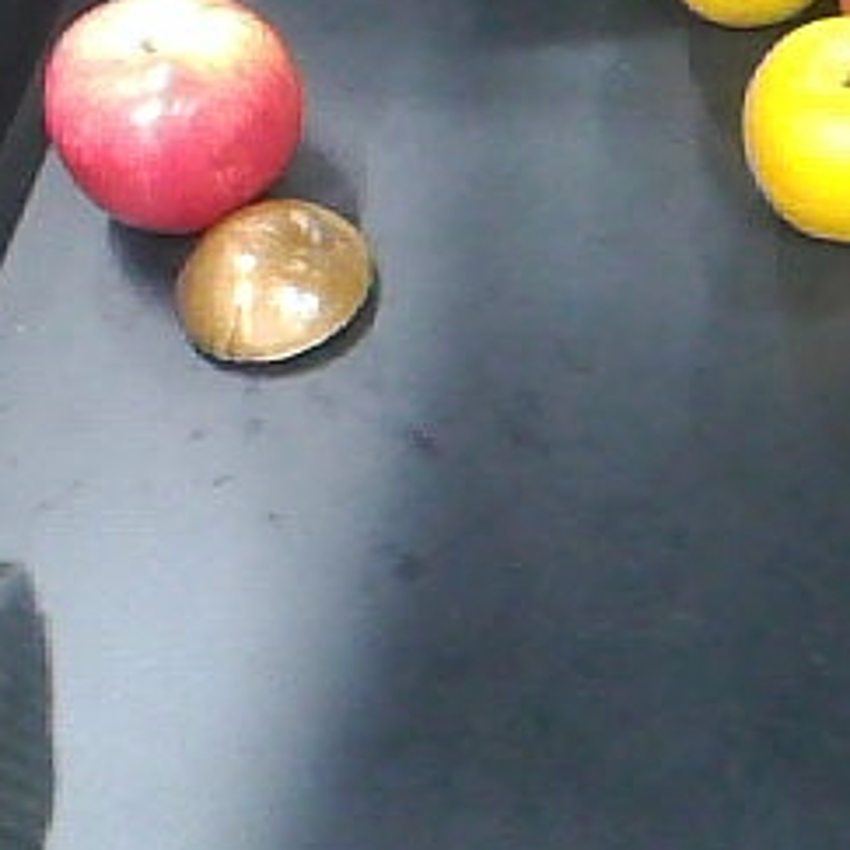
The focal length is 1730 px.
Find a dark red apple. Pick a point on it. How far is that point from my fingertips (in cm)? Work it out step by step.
Where the fingertips would meet: at (586, 666), depth ≈ 12.0 cm
Dark red apple: at (169, 85), depth ≈ 62.0 cm
Forward = object depth - fingertip depth = 62.0 - 12.0 = 50.0 cm
Right of the fingertips ≈ -14.8 cm
Down from the fingertips ≈ -8.3 cm
Total distance = √(forward² + right² + down²) = √(50.0² + (-14.8)² + (-8.3)²) = 52.8 cm
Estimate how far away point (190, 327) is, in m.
0.634
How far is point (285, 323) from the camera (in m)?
0.615
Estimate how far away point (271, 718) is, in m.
0.525
